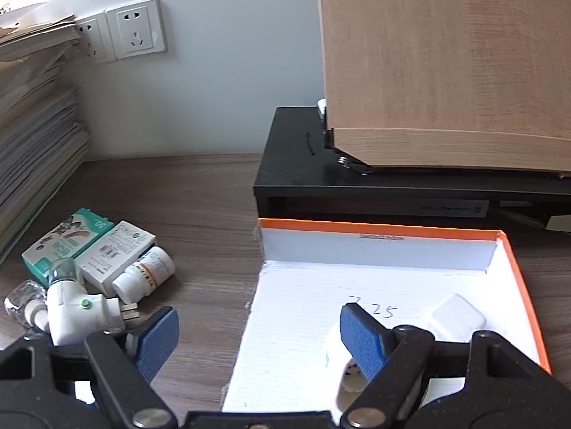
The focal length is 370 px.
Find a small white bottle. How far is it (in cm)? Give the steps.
Position in the image: (154, 266)
Edge pixels: (133, 263), (155, 288)
Size in pixels = sqrt((155 - 133)^2 + (288 - 263)^2) = 33 px
Physical size: about 3.1 cm
Depth = focal length * physical size / size in pixels = 370 * 3.1 / 33 = 34.8 cm
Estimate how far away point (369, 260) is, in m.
0.333
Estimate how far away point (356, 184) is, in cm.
31.8
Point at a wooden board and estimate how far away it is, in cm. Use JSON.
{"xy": [446, 30], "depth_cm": 29.9}
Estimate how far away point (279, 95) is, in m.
0.494
